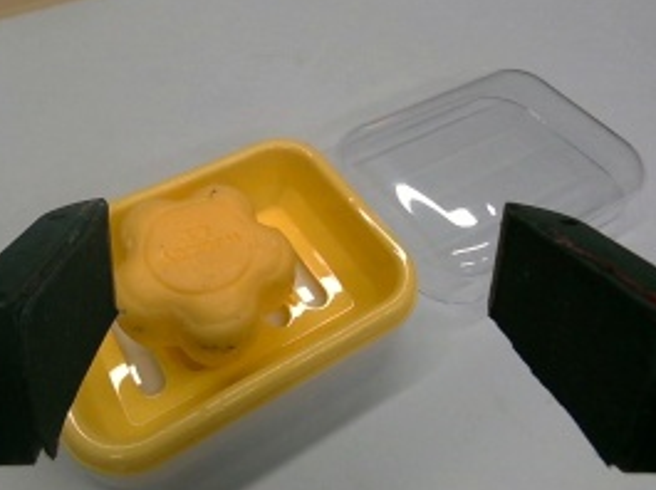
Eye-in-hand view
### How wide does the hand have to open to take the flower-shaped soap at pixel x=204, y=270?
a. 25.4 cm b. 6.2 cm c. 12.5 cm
b. 6.2 cm

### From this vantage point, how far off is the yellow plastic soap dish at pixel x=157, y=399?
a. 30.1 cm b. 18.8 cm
b. 18.8 cm

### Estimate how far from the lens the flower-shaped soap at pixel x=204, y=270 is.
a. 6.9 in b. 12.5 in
a. 6.9 in

